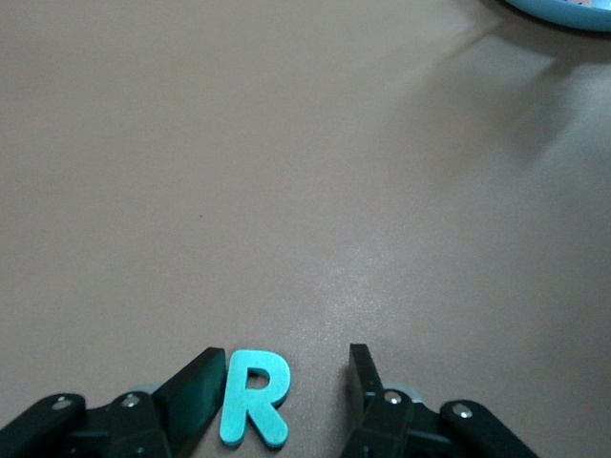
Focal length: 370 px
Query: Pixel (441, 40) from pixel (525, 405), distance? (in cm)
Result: About 29.0 centimeters.
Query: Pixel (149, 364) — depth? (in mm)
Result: Around 154 millimeters.
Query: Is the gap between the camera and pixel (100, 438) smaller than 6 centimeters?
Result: No.
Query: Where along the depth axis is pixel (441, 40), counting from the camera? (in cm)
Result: That's 31.7 centimeters.
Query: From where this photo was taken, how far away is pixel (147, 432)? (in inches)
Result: It's 3.7 inches away.
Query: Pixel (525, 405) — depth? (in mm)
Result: It's roughly 153 millimeters from the lens.
